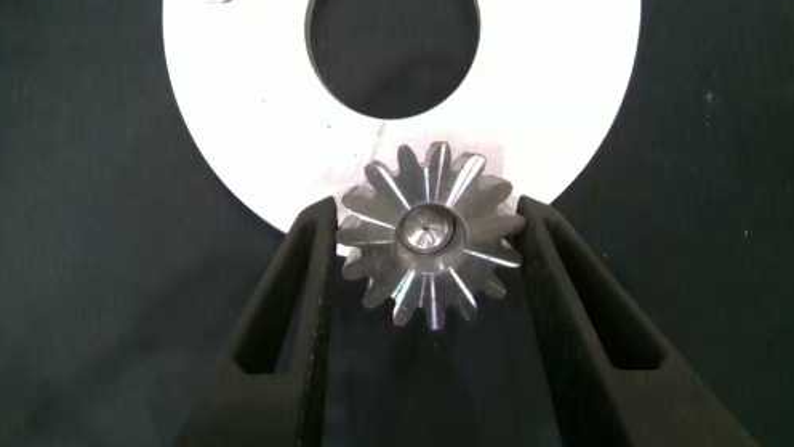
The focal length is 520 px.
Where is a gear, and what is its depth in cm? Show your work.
Position in the image: (428, 226)
Edges: (424, 310), (438, 143)
Size in the image = √((438 - 424)² + (310 - 143)²) = 168 px
True size ≈ 3.8 cm
Depth = focal length · true size / size in the image = 520 · 3.8 / 168 = 11.8 cm
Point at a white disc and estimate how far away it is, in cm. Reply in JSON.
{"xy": [285, 143], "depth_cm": 16.3}
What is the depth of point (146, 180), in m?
0.177
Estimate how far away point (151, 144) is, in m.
0.174
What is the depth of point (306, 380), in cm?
7.5
